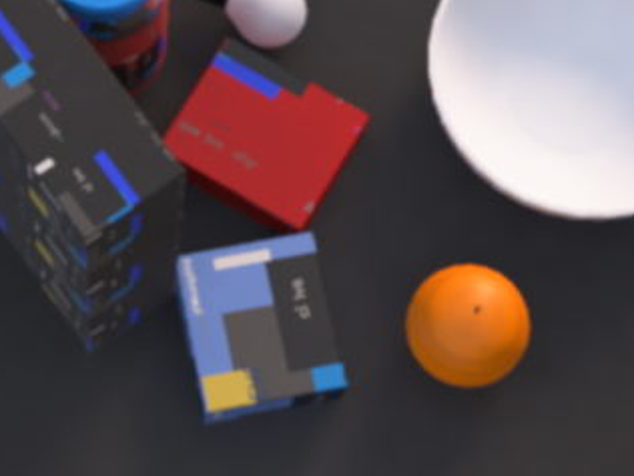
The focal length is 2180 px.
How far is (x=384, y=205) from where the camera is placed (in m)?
1.176

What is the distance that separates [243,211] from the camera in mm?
1164

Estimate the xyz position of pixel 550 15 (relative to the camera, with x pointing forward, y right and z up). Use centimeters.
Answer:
(120.9, 12.8, 12.2)

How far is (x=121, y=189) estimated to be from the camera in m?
0.949

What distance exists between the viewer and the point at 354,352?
45.34 inches

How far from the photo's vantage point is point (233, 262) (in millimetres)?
1129

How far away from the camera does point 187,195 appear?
1.168 m

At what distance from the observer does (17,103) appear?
0.956m

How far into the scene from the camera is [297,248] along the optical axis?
1.134 m

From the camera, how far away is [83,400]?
113.2cm
